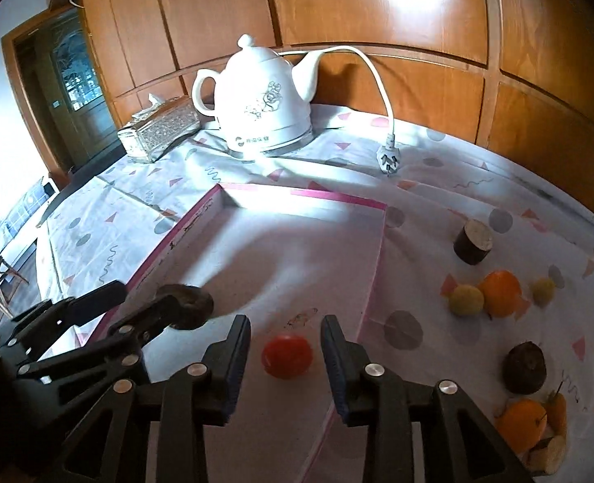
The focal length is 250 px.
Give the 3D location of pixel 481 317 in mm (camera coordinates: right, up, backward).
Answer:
(152, -59, -160)

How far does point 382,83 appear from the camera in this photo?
0.838 feet

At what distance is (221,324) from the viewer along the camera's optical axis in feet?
0.590

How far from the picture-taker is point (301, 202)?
24.6 cm

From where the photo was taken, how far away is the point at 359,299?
18.3 cm

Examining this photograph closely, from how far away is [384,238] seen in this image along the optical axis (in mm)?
223

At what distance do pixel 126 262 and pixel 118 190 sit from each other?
0.246 m

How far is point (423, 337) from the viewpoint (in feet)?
0.512

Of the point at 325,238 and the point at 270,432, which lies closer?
the point at 270,432

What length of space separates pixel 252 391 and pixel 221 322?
0.060 metres

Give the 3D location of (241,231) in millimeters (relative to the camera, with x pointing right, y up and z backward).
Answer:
(-56, 10, -251)

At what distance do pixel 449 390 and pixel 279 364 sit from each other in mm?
98

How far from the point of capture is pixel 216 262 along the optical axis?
22.6 centimetres

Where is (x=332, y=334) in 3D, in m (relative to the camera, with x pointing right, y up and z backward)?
(0.015, -0.038, -0.099)

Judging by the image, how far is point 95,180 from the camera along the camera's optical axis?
0.486 m

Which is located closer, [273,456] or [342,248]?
[273,456]

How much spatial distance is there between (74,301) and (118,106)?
1323 millimetres

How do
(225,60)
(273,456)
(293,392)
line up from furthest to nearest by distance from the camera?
(225,60), (293,392), (273,456)

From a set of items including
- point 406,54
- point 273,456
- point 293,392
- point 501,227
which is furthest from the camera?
point 406,54

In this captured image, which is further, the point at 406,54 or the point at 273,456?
the point at 406,54

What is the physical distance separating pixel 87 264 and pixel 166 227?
0.136m

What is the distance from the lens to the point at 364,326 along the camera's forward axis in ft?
0.549

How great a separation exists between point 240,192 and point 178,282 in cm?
11.7
